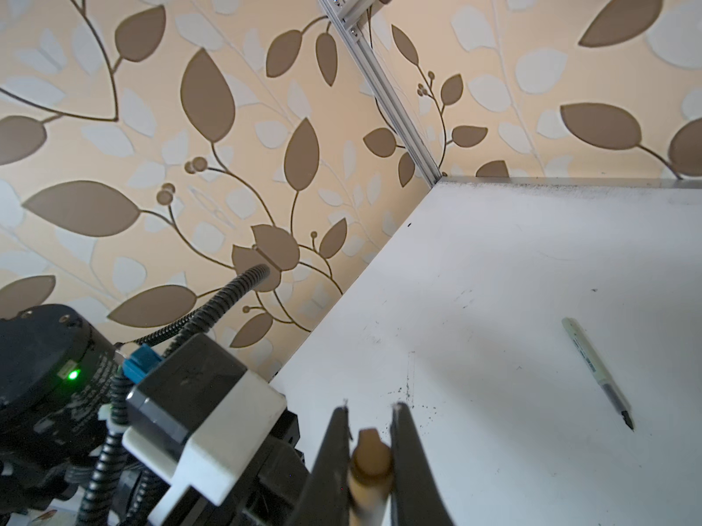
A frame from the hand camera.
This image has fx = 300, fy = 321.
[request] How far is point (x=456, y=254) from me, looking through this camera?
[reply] I'd estimate 22.4 inches.
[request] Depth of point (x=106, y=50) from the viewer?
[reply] Point (x=106, y=50) sits about 20.8 inches away.
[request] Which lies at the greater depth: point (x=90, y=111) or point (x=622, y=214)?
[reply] Point (x=90, y=111) is the more distant one.
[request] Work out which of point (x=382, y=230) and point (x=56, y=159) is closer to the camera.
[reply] Point (x=56, y=159), I think.
